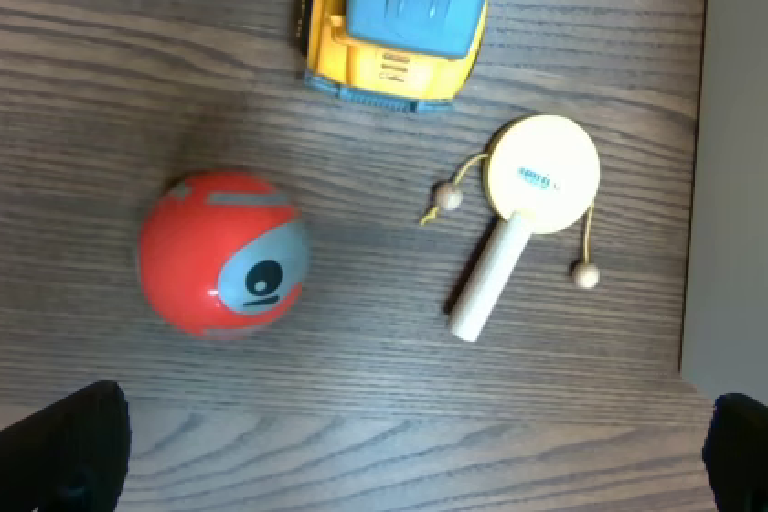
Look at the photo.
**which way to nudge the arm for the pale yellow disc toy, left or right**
Right

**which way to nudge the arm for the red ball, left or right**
Left

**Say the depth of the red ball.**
Around 18.5 centimeters

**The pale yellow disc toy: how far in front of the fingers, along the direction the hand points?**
Around 15.7 centimeters

